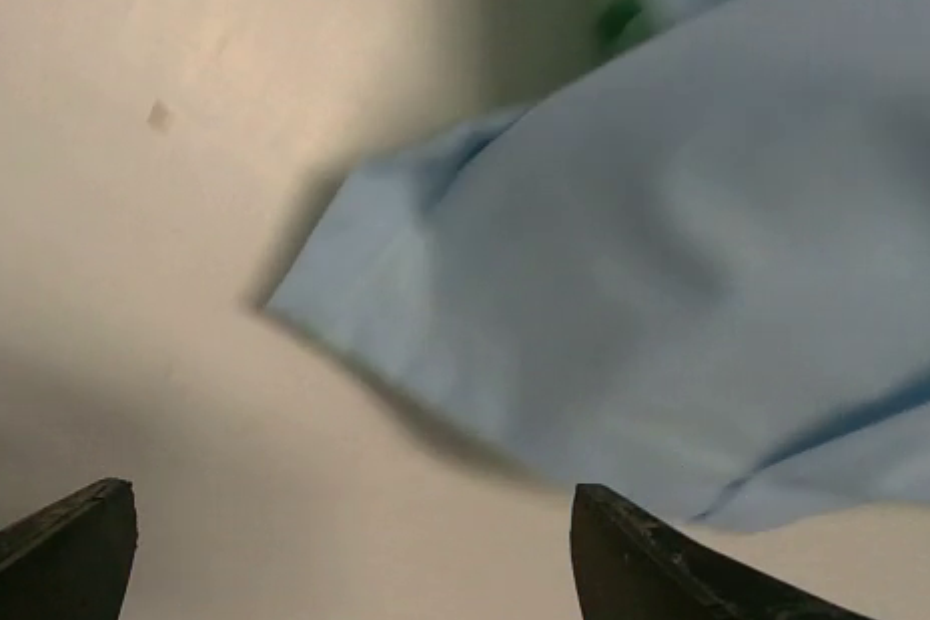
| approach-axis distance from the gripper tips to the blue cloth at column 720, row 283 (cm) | 7 |
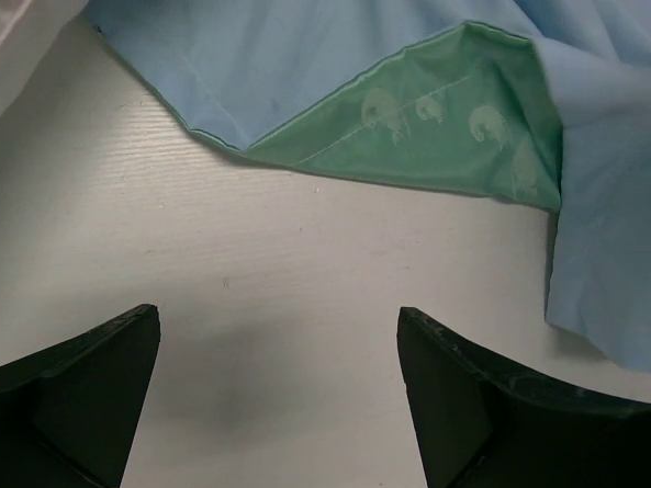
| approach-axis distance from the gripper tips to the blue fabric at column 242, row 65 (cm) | 17 |
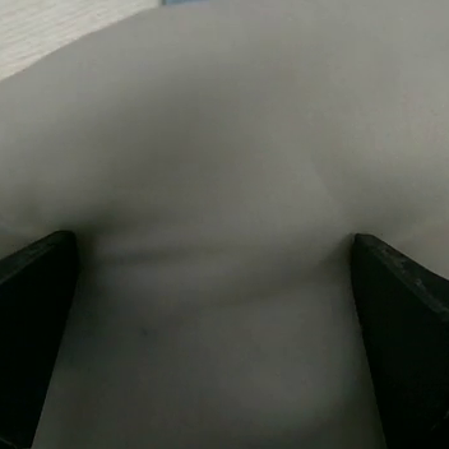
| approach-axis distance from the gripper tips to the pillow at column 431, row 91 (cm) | 5 |
